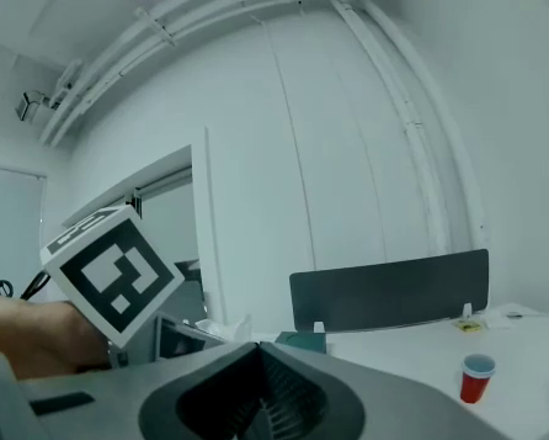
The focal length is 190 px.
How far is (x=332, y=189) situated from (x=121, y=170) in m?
1.546

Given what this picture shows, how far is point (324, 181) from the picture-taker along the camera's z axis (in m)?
0.818

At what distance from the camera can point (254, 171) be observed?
35.72 inches

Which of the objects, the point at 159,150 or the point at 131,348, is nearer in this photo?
the point at 131,348

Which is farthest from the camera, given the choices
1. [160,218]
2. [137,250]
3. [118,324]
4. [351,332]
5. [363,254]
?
[160,218]

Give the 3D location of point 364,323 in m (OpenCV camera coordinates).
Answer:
(0.344, 0.370, 0.587)

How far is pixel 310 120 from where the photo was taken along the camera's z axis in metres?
0.877

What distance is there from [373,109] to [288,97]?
42.4 cm

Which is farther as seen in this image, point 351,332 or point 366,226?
point 366,226

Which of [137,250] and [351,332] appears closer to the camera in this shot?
[137,250]

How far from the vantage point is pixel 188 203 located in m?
1.194

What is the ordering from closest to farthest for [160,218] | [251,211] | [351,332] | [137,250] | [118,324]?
[118,324], [137,250], [351,332], [251,211], [160,218]

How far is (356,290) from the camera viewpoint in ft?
2.004

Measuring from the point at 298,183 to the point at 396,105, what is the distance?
60.6 centimetres

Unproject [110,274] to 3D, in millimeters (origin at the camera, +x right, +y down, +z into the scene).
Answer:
(-94, 27, 81)

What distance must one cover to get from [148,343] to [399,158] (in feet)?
3.256

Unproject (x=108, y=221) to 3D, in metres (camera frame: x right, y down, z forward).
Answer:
(-0.098, -0.003, 0.088)

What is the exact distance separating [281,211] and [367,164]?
1.430 feet

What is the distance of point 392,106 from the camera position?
79.4 cm

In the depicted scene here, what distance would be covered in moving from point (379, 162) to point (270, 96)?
65.4 cm

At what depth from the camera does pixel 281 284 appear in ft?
2.594

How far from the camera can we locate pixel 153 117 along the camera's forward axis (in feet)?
3.940

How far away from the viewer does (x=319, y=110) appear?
0.875 metres
